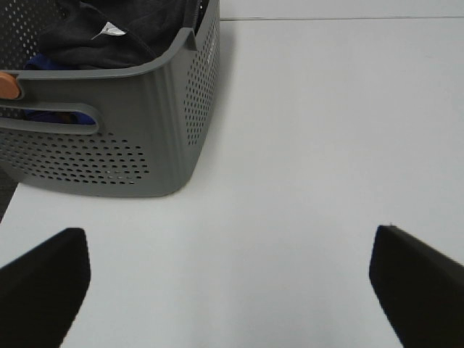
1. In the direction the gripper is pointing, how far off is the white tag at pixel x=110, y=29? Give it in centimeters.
Approximately 34.3 centimeters.
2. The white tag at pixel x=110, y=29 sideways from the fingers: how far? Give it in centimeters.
13.4 centimeters to the left.
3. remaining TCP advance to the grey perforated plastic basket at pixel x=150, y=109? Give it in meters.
Approximately 0.205 meters.
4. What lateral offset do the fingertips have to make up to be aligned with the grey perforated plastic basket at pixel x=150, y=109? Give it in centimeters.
6.7 centimeters to the left.
